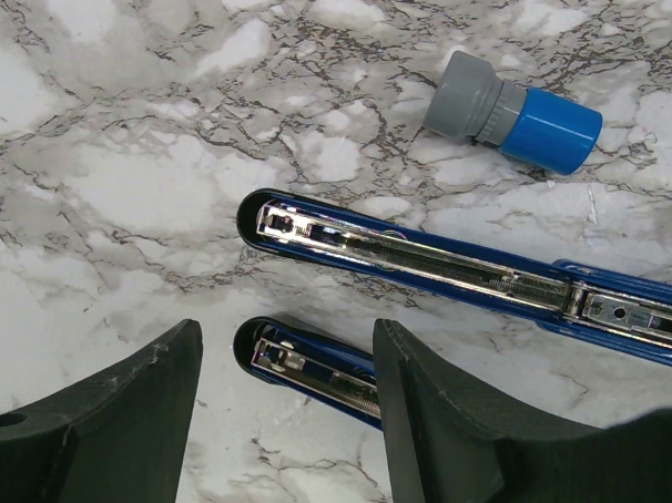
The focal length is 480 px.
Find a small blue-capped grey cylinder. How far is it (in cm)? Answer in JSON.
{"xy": [496, 113], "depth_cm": 18.6}
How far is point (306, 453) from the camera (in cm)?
23.8
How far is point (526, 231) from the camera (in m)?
0.21
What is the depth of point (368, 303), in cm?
22.8
